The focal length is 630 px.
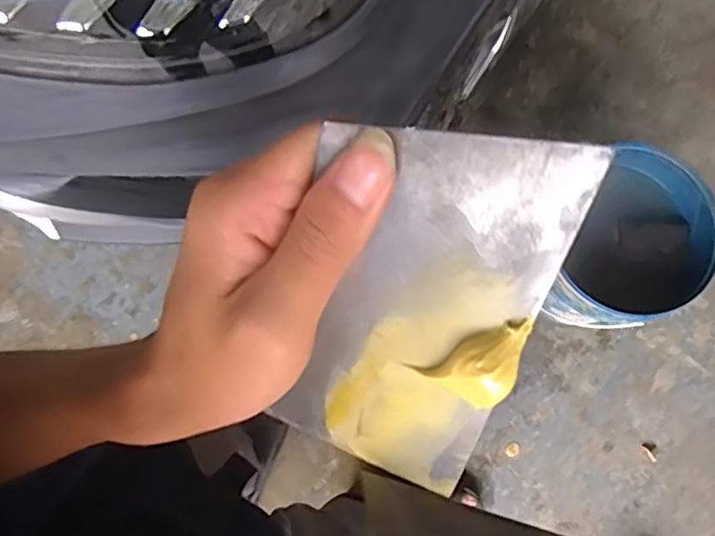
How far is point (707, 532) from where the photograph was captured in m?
1.326

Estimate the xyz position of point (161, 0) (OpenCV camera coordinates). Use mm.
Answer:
(-189, -258, 615)

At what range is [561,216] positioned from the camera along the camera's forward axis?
164mm

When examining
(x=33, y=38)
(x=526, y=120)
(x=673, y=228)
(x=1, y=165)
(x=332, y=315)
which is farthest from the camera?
(x=526, y=120)

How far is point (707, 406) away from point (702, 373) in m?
0.077

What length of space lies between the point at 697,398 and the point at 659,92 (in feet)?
2.387

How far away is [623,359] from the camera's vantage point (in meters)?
1.379

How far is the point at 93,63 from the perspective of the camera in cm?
63.6

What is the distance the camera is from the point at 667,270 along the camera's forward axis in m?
1.076

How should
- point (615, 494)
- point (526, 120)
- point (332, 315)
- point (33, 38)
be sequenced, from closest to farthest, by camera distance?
point (332, 315) < point (33, 38) < point (615, 494) < point (526, 120)

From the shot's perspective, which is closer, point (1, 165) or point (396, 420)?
point (396, 420)

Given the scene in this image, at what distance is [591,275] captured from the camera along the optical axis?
1123 mm

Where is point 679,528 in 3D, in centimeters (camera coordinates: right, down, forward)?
(69.8, 56.4, 131.8)

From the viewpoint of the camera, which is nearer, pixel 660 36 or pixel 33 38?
pixel 33 38

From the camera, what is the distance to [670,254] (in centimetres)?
108.5

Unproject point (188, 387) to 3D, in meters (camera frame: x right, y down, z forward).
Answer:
(-0.054, 0.038, 0.202)

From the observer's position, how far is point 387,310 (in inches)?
7.70

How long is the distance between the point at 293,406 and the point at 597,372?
1.296m

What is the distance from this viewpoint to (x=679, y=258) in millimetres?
1076

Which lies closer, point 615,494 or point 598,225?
point 598,225

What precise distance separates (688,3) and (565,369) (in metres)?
0.964

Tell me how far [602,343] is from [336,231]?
1.344 meters

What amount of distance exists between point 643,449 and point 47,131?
1.278 meters
